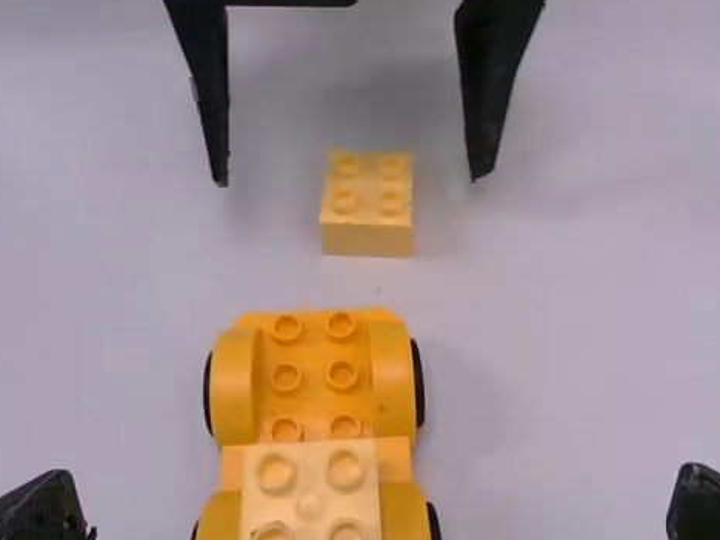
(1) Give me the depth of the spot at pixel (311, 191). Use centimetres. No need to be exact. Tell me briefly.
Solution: Somewhere near 24 cm.
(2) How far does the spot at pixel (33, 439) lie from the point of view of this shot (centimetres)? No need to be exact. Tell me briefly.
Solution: About 19 cm.
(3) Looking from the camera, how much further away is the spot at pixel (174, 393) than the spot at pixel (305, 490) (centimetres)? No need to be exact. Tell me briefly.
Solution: Approximately 6 cm.
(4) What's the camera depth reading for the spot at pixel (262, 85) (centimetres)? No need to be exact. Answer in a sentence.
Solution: It's about 28 cm away.
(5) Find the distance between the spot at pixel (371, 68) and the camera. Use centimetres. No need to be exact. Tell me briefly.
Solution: Maybe 28 cm.
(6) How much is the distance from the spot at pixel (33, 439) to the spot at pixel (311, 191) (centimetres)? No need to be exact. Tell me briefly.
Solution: Around 13 cm, point to point.
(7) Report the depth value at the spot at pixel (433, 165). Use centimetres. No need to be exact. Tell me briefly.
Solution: Depth: 25 cm.
